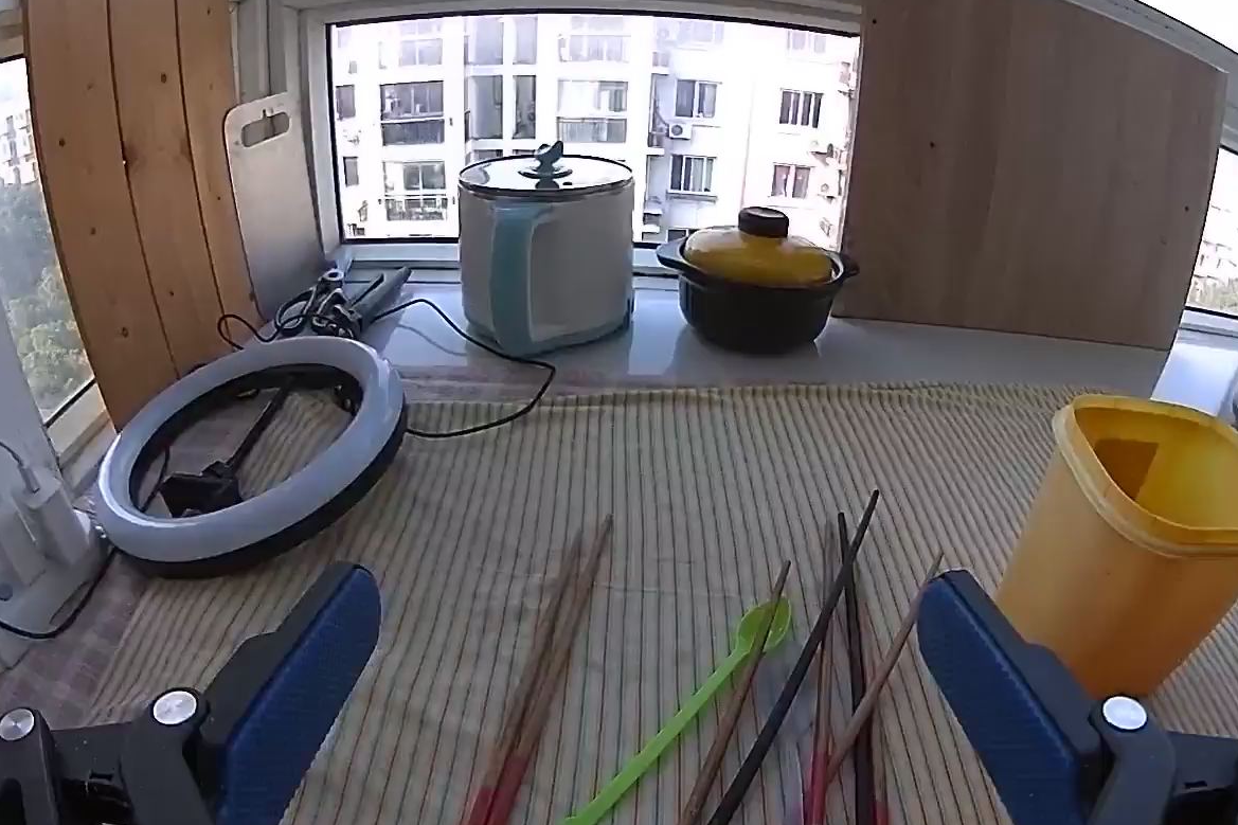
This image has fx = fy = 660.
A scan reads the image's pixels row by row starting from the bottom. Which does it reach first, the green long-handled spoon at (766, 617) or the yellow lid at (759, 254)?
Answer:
the green long-handled spoon
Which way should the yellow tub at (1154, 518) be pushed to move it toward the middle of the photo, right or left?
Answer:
left
